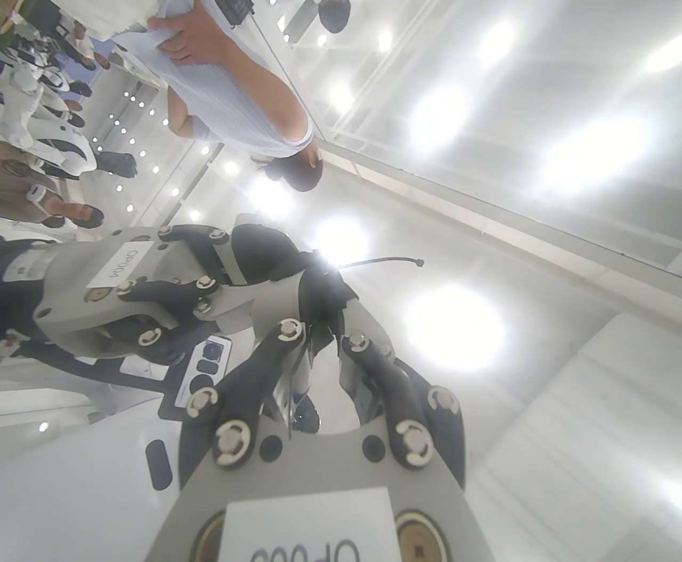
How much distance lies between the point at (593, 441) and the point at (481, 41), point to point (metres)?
Approximately 6.58 m
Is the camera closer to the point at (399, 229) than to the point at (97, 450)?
No
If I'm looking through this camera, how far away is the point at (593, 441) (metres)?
Approximately 3.37 m
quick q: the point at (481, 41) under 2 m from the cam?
No
